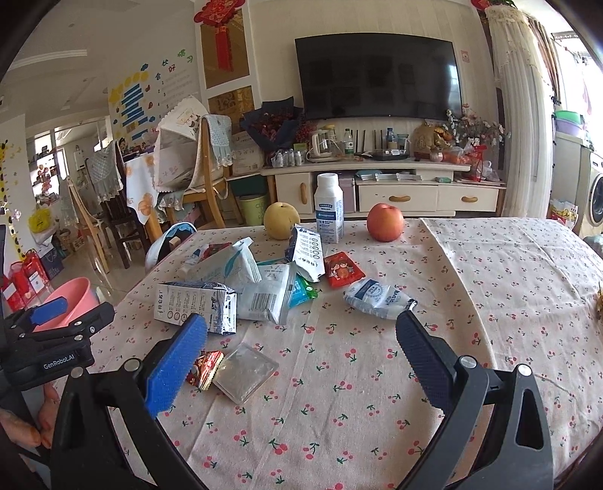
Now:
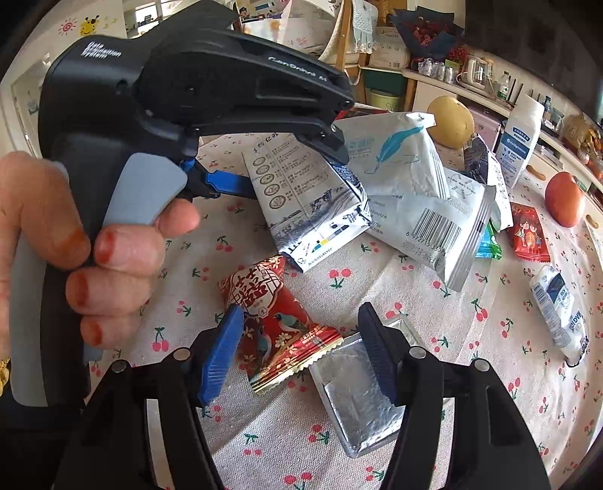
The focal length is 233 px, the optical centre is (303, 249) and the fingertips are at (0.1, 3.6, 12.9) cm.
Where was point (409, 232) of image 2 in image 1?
[249, 308]
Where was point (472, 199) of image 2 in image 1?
[280, 276]
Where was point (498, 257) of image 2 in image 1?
[315, 296]
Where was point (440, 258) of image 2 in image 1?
[269, 313]
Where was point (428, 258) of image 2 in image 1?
[263, 317]
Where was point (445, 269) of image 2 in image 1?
[273, 318]
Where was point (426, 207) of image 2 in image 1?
[254, 292]
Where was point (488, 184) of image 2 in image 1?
[293, 260]
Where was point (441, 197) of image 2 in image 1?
[260, 283]
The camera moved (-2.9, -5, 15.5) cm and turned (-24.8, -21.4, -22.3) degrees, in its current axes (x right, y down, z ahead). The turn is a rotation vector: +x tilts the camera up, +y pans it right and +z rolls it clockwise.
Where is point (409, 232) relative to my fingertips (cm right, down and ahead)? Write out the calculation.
Match in image 1: (249, 308)
Lens distortion: too large to triangulate
Depth by eye ≈ 14.4 cm
Right of the camera ≈ 7.1 cm
Down from the camera ≈ -1.2 cm
From the fingertips = (right, down, depth) - fingertips = (7.1, -1.2, 14.4) - (0.1, 3.6, 12.9) = (7.0, -4.8, 1.5) cm
Between the fingers? no
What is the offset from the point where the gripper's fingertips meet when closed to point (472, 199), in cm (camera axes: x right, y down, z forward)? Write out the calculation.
Match in image 1: (280, 276)
Lens distortion: too large to triangulate
Depth by eye ≈ 13.9 cm
Right of the camera ≈ 12.8 cm
Down from the camera ≈ -3.8 cm
From the fingertips = (right, down, depth) - fingertips = (12.8, -3.8, 13.9) - (0.1, 3.6, 12.9) = (12.7, -7.4, 1.0) cm
Between the fingers? no
